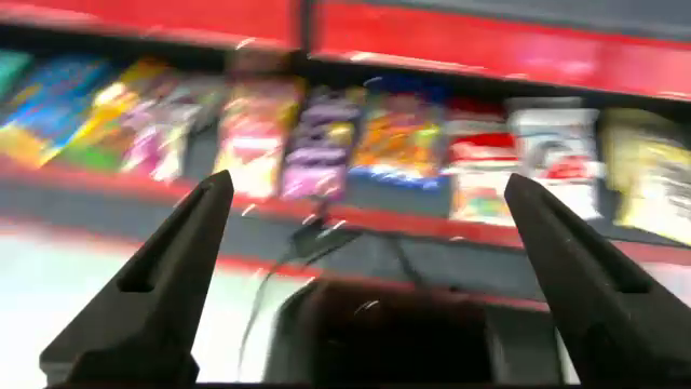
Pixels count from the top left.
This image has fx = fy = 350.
farther from camera (the spot at pixel 364,138 vs the spot at pixel 527,287): the spot at pixel 527,287
the spot at pixel 327,26 depth value: 27.7cm
the pouches at 323,136 camera depth: 68.6cm
